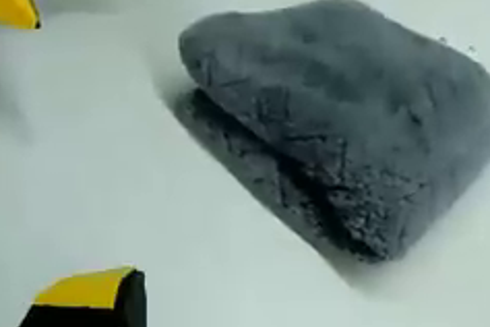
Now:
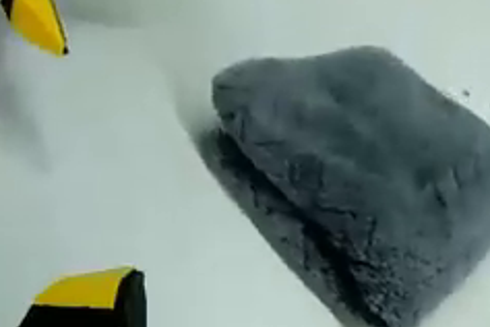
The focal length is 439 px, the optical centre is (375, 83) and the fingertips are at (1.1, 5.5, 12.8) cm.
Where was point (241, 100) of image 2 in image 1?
[207, 49]
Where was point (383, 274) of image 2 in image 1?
[360, 195]
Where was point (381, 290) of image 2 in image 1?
[360, 213]
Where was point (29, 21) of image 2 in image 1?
[3, 3]
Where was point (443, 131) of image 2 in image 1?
[414, 58]
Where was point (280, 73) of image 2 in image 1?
[245, 24]
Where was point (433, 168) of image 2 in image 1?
[405, 91]
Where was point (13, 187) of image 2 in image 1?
out of view
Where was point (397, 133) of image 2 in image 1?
[366, 62]
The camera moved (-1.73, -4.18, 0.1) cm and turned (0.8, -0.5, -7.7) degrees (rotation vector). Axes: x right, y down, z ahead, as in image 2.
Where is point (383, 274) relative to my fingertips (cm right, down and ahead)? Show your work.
Match in image 1: (360, 195)
Lens distortion: too large to triangulate
Depth ≈ 21.2 cm
Right of the camera ≈ 0.4 cm
Down from the camera ≈ 9.9 cm
Offset = (right, down, depth) − fingertips = (0.4, 9.9, 21.2) − (1.1, 5.5, 12.8) = (-0.7, 4.4, 8.4) cm
Between the fingers? no
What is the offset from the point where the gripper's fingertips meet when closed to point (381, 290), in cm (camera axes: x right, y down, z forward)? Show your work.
Match in image 1: (360, 213)
Lens distortion: too large to triangulate
Depth ≈ 20.9 cm
Right of the camera ≈ 0.3 cm
Down from the camera ≈ 10.7 cm
Offset = (right, down, depth) − fingertips = (0.3, 10.7, 20.9) − (1.1, 5.5, 12.8) = (-0.8, 5.2, 8.1) cm
Between the fingers? no
